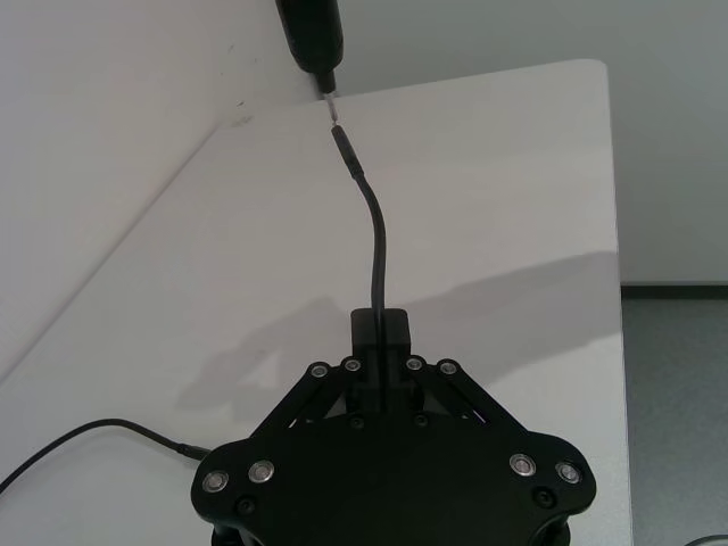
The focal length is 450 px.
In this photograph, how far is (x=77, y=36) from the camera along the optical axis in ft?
1.64

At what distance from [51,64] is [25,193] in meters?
0.15

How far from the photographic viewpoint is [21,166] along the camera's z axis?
16.92 inches

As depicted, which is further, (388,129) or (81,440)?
(388,129)

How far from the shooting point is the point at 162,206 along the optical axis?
1.929 feet

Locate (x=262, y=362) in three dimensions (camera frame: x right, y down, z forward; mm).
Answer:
(-76, 66, 340)

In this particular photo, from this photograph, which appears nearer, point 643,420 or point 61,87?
point 61,87

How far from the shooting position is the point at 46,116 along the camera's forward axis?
45.7 cm

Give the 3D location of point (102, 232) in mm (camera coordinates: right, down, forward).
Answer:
(-303, -49, 518)

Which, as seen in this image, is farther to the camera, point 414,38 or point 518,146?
point 414,38

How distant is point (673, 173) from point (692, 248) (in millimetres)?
227

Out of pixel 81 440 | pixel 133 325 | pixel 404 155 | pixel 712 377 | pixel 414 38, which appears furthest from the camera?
pixel 712 377

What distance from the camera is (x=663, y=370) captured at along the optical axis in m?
1.04

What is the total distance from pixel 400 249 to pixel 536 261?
11.1 centimetres

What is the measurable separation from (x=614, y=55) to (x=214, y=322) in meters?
0.83

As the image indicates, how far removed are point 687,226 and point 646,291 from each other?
0.26 meters

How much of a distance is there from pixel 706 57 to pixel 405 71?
52.7 cm

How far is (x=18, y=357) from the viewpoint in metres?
0.42

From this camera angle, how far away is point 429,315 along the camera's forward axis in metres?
0.33

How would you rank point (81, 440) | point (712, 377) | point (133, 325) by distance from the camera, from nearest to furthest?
1. point (81, 440)
2. point (133, 325)
3. point (712, 377)

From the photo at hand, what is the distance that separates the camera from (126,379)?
14.16 inches

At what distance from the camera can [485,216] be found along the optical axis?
39.4 cm

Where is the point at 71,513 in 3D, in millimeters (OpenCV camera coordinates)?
(-189, 155, 287)
